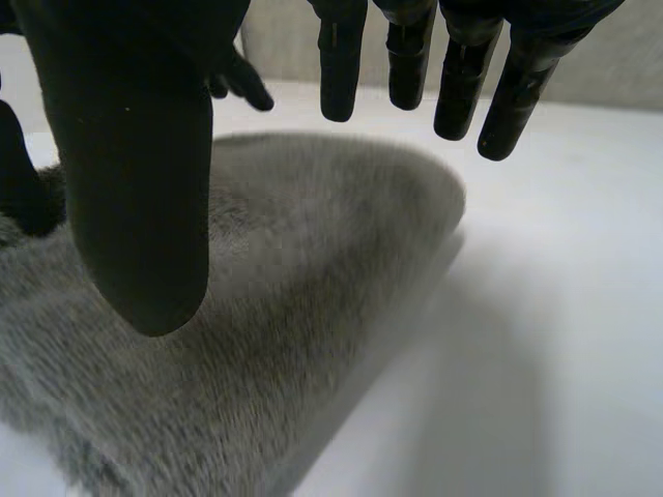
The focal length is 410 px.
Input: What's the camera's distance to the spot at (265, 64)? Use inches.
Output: 34.4
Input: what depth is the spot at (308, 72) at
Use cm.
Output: 82.1
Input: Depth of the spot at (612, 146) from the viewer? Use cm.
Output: 45.2
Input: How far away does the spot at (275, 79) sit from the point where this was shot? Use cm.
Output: 87.3
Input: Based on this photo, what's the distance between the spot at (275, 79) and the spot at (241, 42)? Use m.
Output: 0.106
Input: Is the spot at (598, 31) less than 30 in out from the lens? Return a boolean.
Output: True
